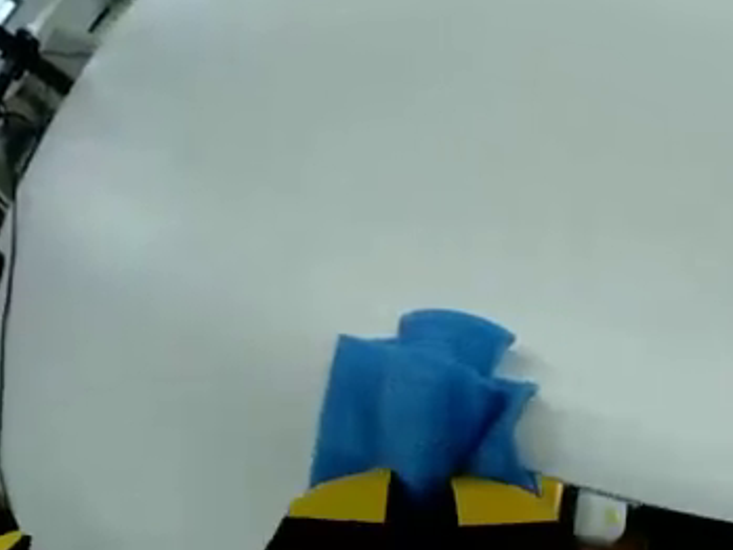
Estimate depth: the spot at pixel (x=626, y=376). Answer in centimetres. About 11.8 cm from the camera.
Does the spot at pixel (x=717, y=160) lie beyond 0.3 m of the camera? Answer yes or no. no
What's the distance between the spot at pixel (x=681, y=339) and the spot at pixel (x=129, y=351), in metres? Estimated: 0.254 m.
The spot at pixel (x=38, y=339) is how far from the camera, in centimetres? Close to 27.9 cm.
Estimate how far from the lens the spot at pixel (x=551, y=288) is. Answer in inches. 5.4 in.
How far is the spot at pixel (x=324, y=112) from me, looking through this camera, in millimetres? I'd estimate 210 mm.
